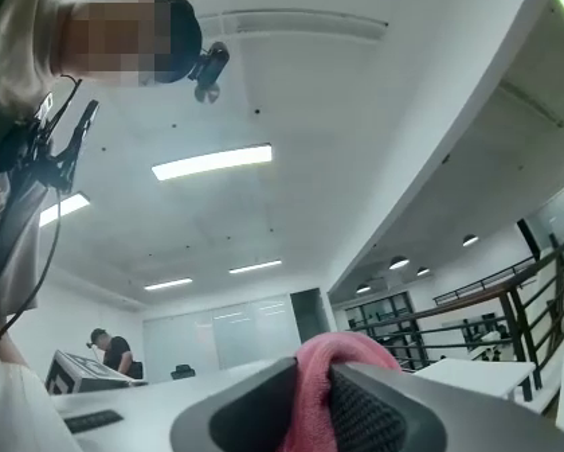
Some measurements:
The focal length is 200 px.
Can you tell how far pixel (267, 166) is from the camera? -> 3.21 m
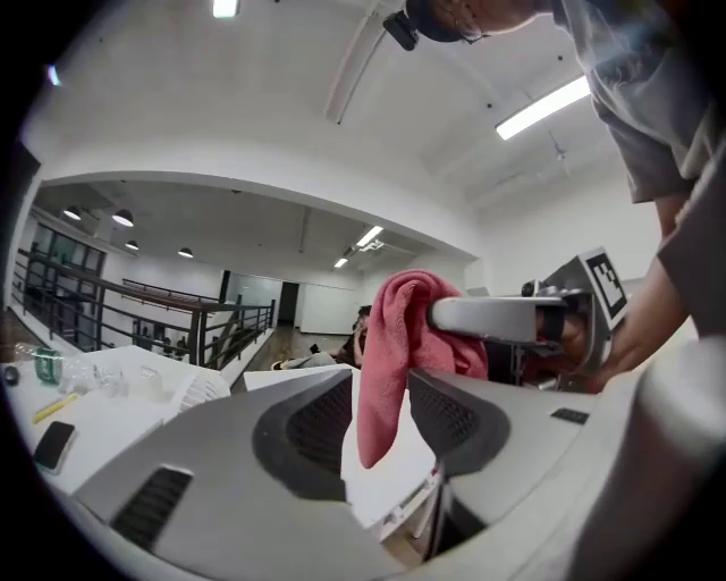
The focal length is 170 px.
Can you tell how far pixel (433, 188) is from the camera? -> 2.26 m
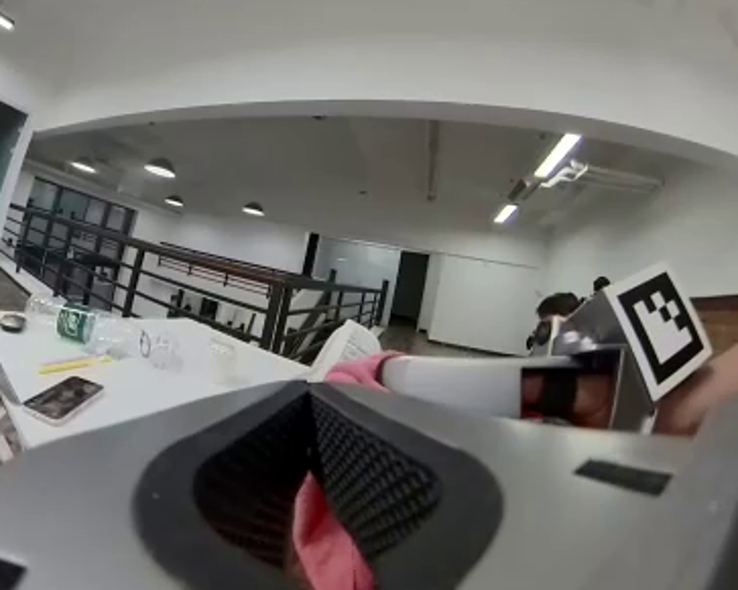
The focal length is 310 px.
Can you tell how far pixel (78, 21) is from the camera? -> 1.69 m
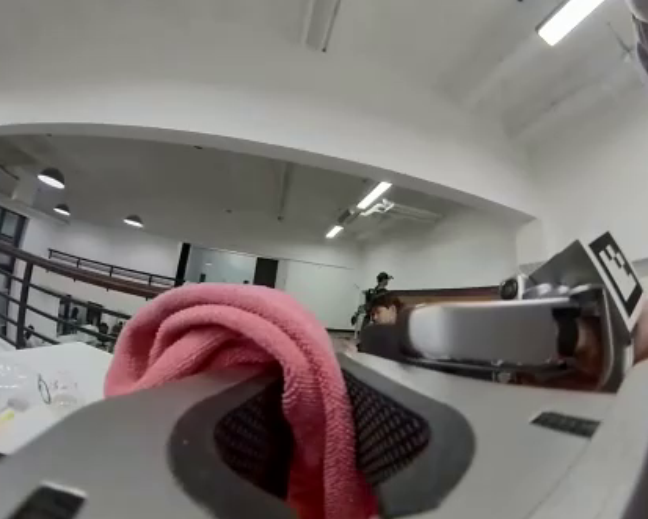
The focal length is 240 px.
Can you tell how far pixel (438, 228) is from the camera? -> 4.14 m
